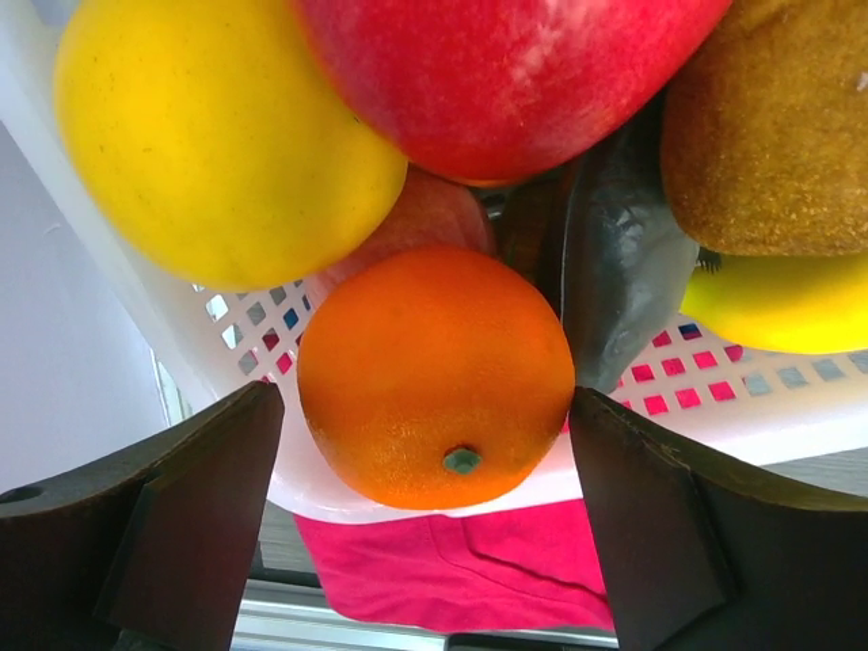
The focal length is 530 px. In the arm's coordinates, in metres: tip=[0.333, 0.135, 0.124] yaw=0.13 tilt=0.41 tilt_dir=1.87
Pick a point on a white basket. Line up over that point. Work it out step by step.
White basket: at (764, 407)
Spot straight below the gripper: (423, 393)
Error right in the picture ≈ 0.103 m
Error up in the picture ≈ -0.009 m
Picture right, in the arm's axes = (cos(yaw), sin(yaw)) = (cos(0.13), sin(0.13)) = (0.992, 0.130)
Picture up, in the arm's axes = (-sin(yaw), cos(yaw)) = (-0.130, 0.992)
Move = error right · picture right + error up · picture up = 0.103 · (0.992, 0.130) + (-0.009) · (-0.130, 0.992) = (0.103, 0.004) m
Target = tip + move = (0.333, 0.135) + (0.103, 0.004) = (0.436, 0.139) m
Distance to move = √(0.103² + 0.004²) = 0.103 m
Lined up before the move (within 0.02 m)? 0.103 ≥ 0.02, so no
